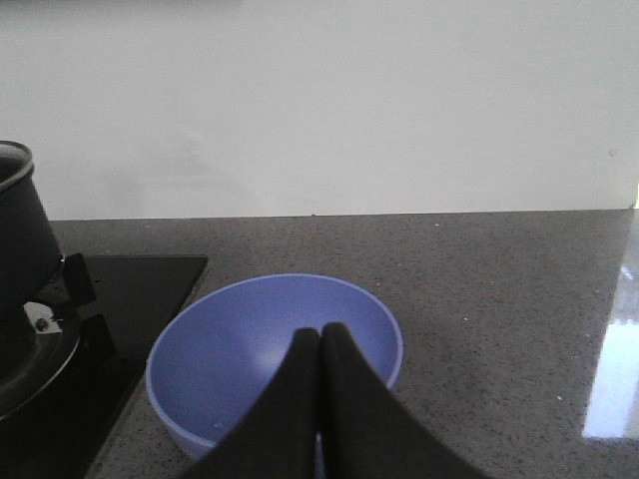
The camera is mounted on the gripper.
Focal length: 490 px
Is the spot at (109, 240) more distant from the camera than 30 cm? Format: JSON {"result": true}
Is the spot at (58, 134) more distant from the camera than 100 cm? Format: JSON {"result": false}
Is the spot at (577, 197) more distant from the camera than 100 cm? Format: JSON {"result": false}
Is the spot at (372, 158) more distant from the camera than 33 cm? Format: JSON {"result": true}
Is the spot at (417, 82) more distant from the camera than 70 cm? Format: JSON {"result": false}
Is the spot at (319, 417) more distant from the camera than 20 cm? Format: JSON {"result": false}
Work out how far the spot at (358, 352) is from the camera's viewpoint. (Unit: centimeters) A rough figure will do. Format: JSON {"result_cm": 10}
